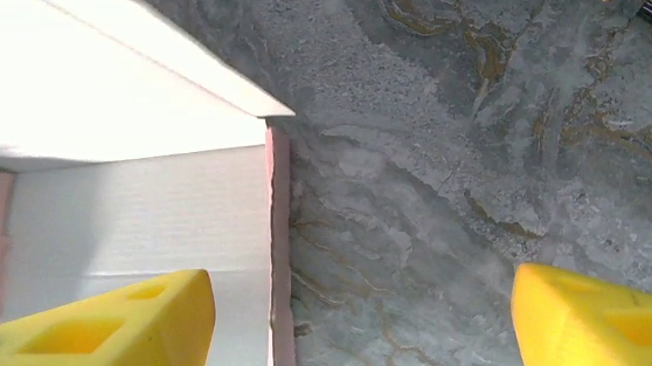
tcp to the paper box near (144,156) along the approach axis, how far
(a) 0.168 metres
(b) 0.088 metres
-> a
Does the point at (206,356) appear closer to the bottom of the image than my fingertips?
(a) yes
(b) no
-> a
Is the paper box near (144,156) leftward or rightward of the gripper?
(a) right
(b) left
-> b
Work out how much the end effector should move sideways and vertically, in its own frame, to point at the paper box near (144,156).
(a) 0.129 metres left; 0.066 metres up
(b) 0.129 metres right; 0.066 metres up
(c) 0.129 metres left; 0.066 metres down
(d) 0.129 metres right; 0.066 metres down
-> c
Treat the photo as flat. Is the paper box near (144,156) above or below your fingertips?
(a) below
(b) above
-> b
